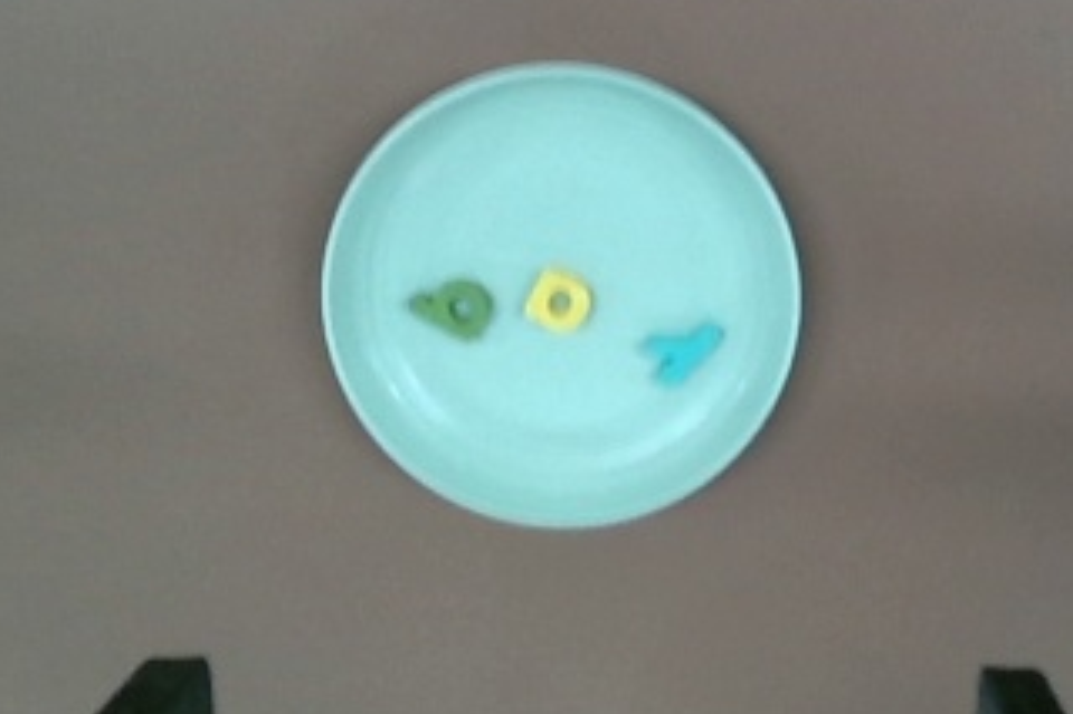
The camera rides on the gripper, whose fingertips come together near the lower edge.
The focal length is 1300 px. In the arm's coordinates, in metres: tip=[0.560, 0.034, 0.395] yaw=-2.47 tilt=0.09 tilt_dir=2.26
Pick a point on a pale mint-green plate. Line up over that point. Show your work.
Pale mint-green plate: pixel (598, 175)
Spot straight below the gripper: (655, 179)
Offset right in the image ~ -0.023 m
Offset up in the image ~ 0.002 m
Image right, in the arm's axes = (cos(yaw), sin(yaw)) = (cos(-2.47), sin(-2.47)) = (-0.783, -0.622)
Image up, in the arm's axes = (-sin(yaw), cos(yaw)) = (0.622, -0.783)
Move = offset right * image right + offset up * image up = -0.023 * (-0.783, -0.622) + 0.002 * (0.622, -0.783) = (0.019, 0.013) m
New position = tip + move = (0.560, 0.034) + (0.019, 0.013) = (0.579, 0.047) m
Distance to move = sqrt(0.019**2 + 0.013**2) = 0.023 m
Lined up before moving (within 0.02 m)? 0.023 >= 0.02, so no
